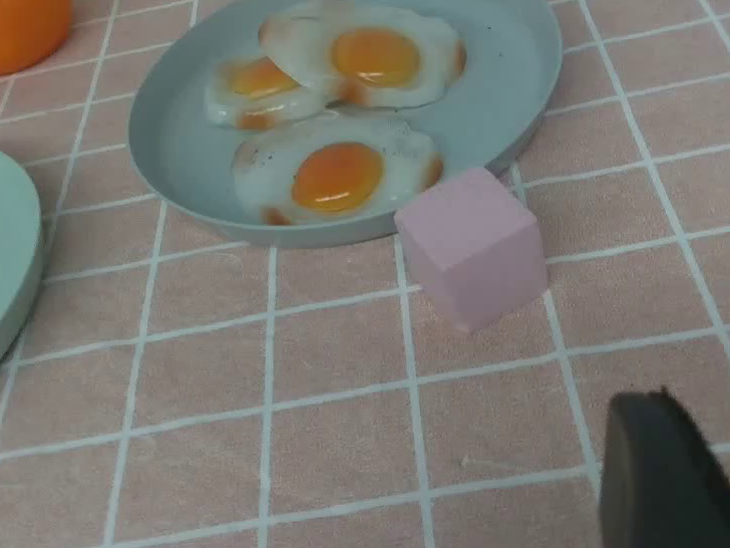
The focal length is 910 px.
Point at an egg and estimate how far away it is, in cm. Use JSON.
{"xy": [335, 167], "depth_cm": 35.7}
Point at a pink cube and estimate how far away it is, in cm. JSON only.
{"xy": [468, 230], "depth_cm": 28.2}
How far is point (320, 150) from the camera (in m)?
0.368
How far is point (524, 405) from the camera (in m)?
0.274
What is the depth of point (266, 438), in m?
0.286
